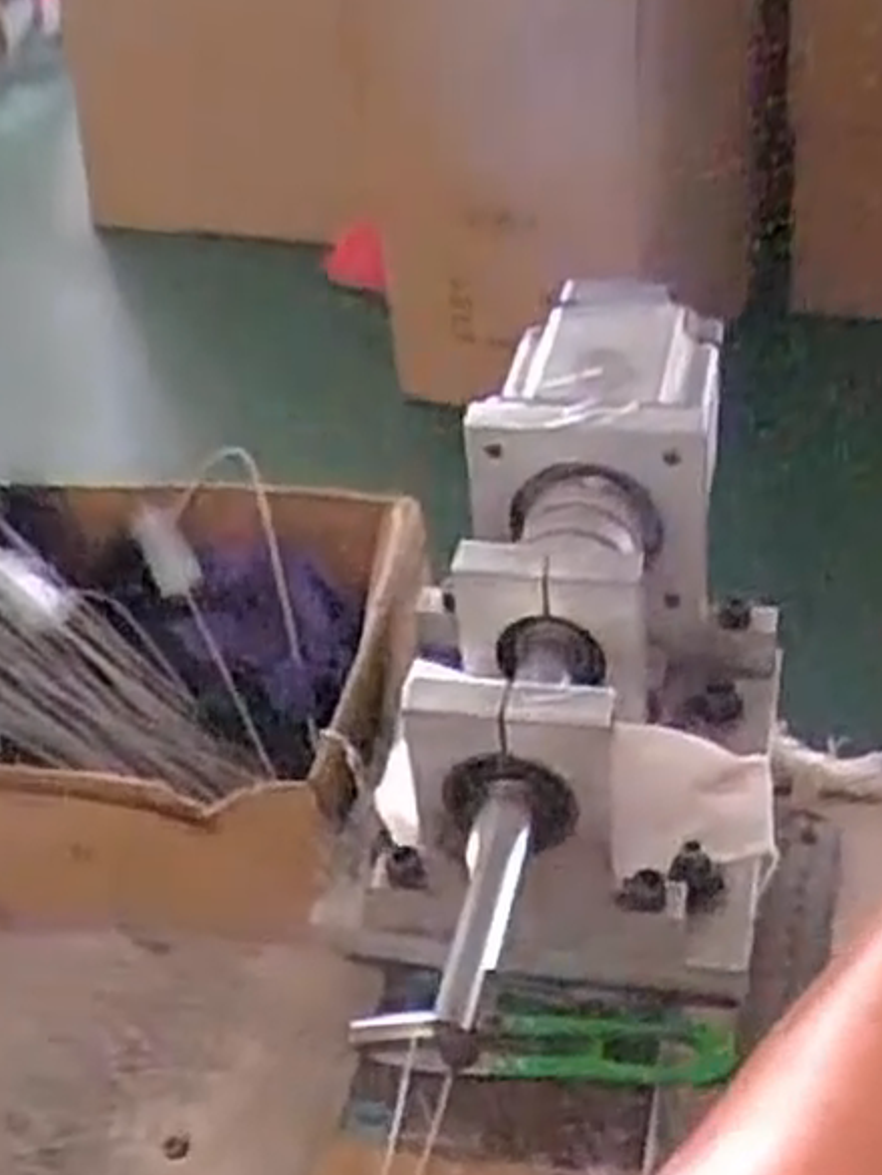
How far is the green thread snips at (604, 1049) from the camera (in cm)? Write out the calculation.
Endpoints: (479, 1046), (738, 1054)
Physical size: about 8.6 cm
Apparent size = sqrt((738 - 479)^2 + (1054 - 1046)^2) = 259 px
Focal length: about 1480 px
Distance from the camera = focal length * physical size / apparent size = 1480 * 8.6 / 259 = 49.1 cm
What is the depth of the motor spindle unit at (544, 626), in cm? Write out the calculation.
Endpoints: (573, 285), (469, 1062)
Physical size: about 27.1 cm
Apparent size = sqrt((573 - 469)^2 + (1062 - 285)^2) = 784 px
Distance from the camera = focal length * physical size / apparent size = 1480 * 27.1 / 784 = 51.2 cm
